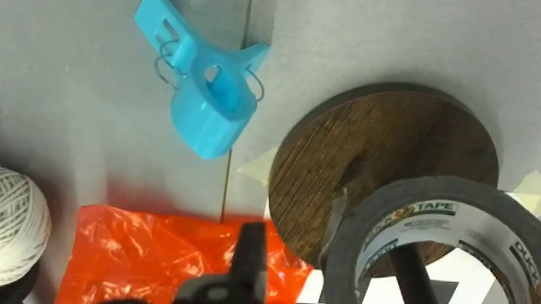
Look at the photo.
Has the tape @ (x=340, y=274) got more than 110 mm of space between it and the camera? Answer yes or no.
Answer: Yes
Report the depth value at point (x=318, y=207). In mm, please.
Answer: Approximately 393 mm
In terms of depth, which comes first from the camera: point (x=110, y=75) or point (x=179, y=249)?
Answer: Point (x=110, y=75)
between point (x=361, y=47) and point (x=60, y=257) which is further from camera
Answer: Point (x=60, y=257)
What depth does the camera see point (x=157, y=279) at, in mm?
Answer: Approximately 407 mm
